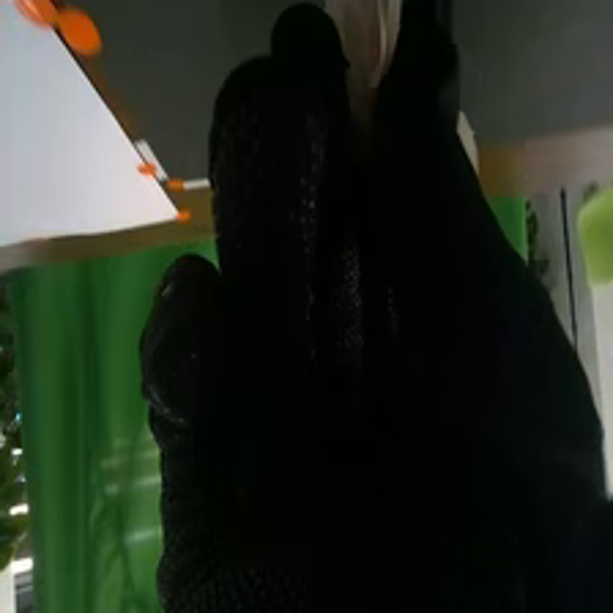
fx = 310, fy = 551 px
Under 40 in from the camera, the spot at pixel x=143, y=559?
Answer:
no
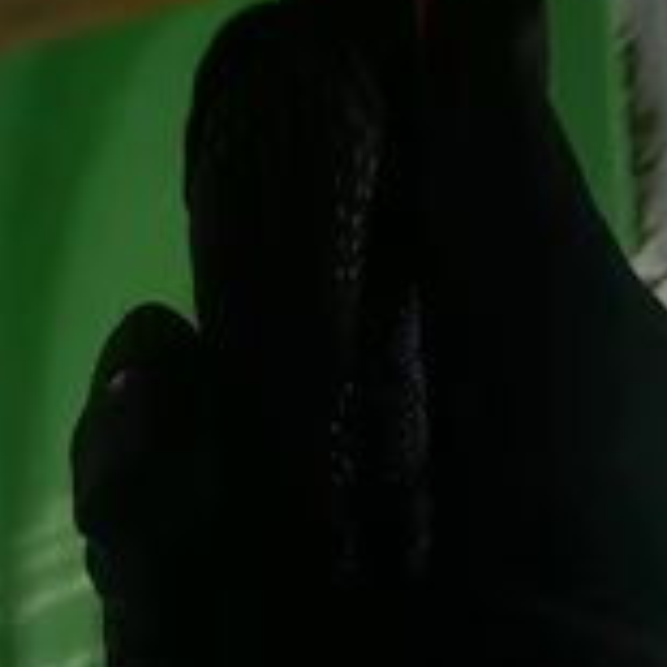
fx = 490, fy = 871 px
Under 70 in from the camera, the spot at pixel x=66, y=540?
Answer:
yes
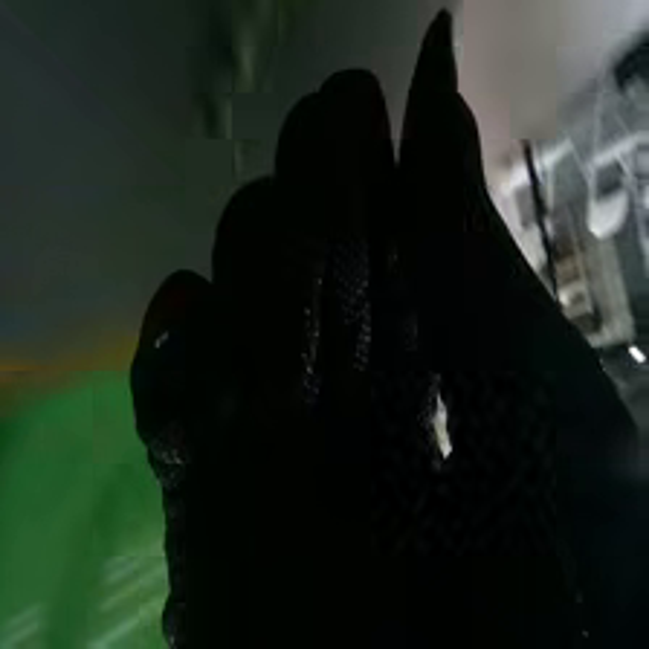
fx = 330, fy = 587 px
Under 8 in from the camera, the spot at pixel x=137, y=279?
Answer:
no
